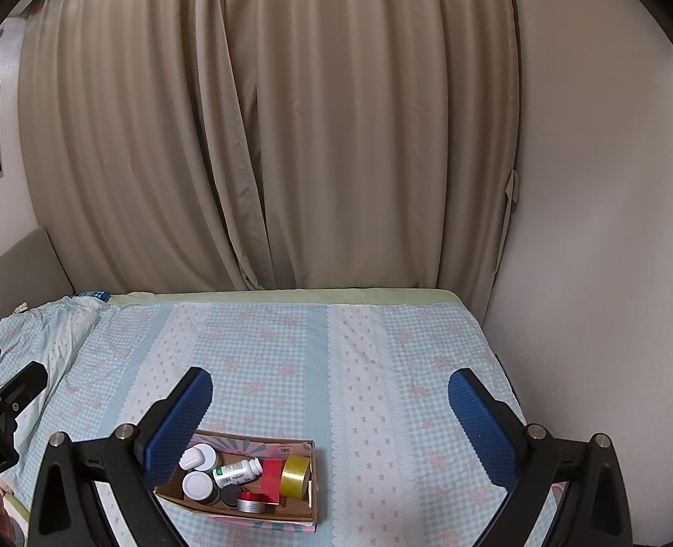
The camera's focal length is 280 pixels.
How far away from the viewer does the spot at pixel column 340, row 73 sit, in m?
0.689 m
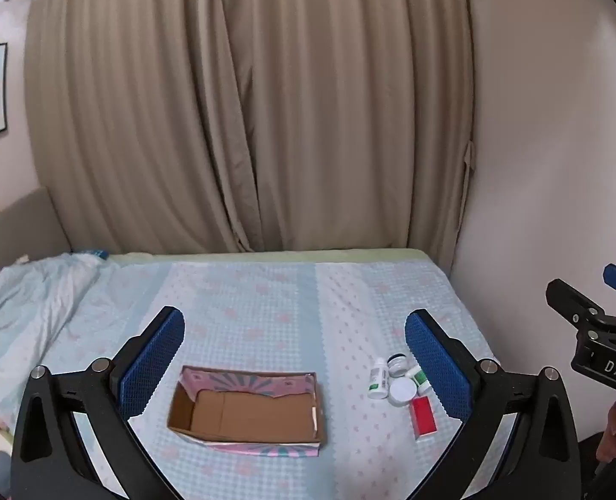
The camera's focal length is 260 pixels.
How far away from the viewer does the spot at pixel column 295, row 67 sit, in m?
0.759 m
